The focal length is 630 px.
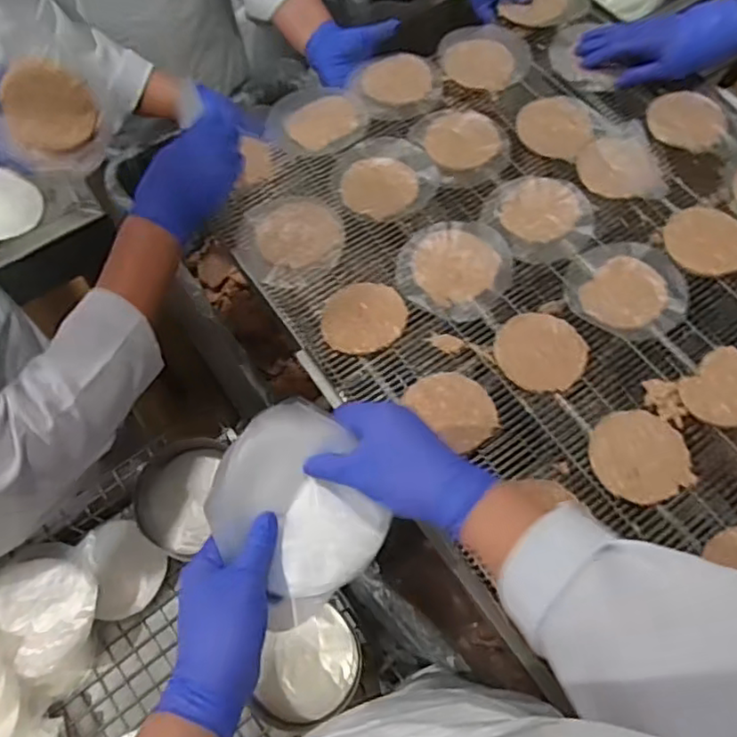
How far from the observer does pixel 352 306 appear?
65.4 cm

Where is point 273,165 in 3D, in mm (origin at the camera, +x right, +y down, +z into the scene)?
(-113, -243, 755)

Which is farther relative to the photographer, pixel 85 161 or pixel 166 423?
pixel 166 423

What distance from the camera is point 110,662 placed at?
801 mm

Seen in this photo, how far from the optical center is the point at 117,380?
571 mm

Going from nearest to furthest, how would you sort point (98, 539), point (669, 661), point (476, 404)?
point (669, 661), point (476, 404), point (98, 539)

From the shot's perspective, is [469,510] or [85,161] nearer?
[469,510]

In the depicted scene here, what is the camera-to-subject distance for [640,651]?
330mm

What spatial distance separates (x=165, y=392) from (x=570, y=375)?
1.055m

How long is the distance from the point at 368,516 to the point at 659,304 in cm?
38.4

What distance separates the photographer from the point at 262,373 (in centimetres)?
98.2

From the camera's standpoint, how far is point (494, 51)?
818 millimetres

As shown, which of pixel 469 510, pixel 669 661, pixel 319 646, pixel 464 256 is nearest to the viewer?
pixel 669 661

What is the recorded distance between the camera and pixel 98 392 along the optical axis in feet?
1.816

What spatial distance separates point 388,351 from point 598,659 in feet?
1.161

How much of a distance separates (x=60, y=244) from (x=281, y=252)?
0.419m

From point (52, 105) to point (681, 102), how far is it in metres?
0.705

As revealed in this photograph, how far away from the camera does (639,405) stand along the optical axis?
0.600 m

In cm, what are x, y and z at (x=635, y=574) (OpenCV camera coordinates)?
(15.1, 11.6, 35.6)

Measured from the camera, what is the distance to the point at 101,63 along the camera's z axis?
2.601 feet

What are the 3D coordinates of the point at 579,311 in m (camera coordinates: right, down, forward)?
(0.216, -0.058, 0.644)

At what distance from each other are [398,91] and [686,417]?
520mm

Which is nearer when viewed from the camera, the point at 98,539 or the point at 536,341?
the point at 536,341
